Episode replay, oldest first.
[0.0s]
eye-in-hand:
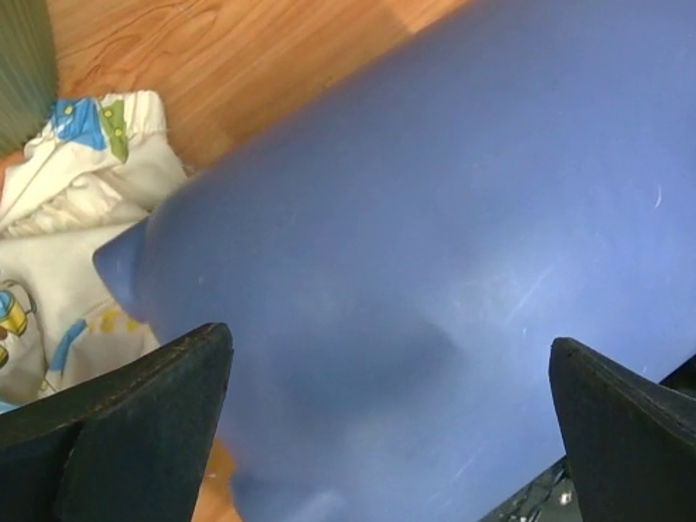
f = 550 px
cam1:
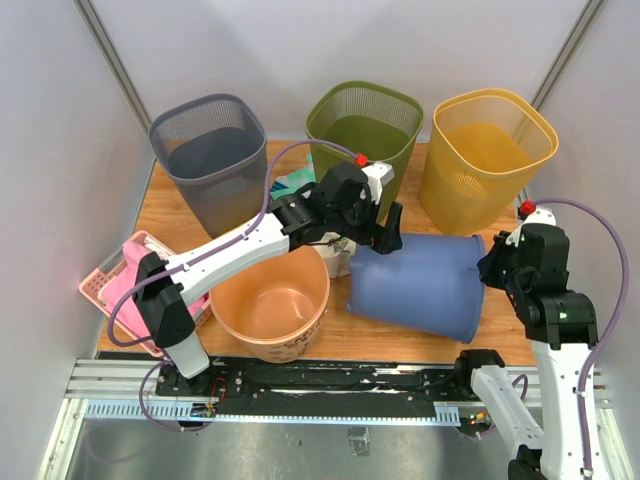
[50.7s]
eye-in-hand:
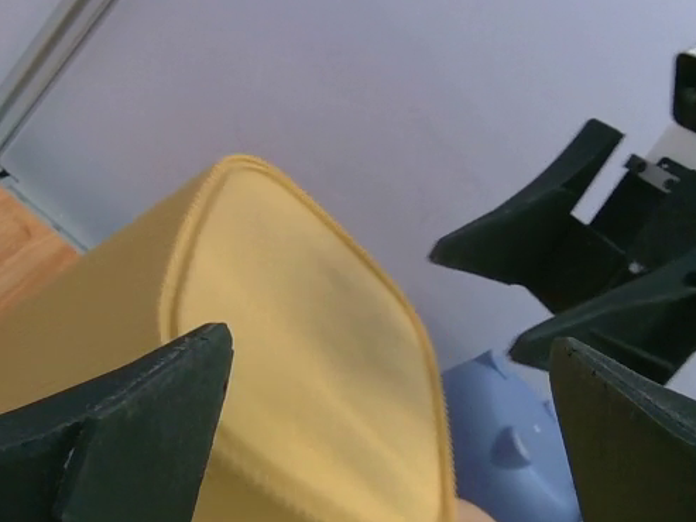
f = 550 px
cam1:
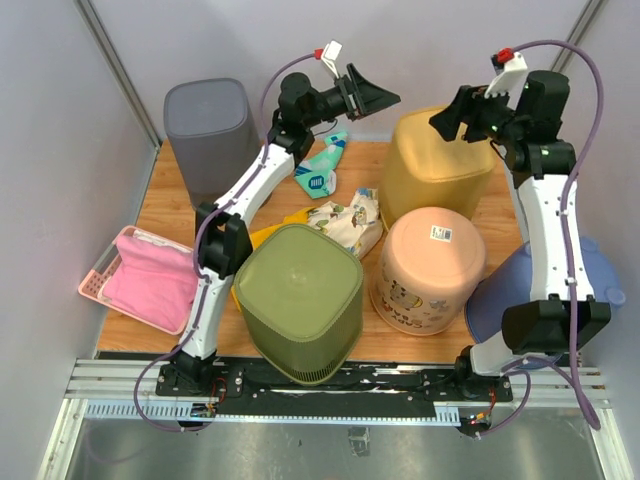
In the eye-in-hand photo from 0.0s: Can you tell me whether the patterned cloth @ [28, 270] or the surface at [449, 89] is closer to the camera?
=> surface at [449, 89]
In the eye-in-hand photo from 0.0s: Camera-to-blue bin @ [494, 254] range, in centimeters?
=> 18.1
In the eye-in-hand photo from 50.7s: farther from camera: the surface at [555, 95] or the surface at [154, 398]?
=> surface at [555, 95]
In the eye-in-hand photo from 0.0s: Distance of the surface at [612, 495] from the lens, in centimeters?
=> 10.1
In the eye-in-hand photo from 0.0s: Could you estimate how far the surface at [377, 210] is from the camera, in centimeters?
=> 18.6
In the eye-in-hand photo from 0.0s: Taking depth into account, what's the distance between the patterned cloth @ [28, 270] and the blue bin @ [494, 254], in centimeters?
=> 23.6
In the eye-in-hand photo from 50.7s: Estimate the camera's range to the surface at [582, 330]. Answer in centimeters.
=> 21.6
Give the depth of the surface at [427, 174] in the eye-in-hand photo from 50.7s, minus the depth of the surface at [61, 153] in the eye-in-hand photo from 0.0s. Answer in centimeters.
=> 30.8
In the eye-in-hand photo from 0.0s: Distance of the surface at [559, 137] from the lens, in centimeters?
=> 19.3
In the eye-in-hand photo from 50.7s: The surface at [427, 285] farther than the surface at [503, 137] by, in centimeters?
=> 9.1
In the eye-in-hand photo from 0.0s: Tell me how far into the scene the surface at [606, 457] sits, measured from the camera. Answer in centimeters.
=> 10.5
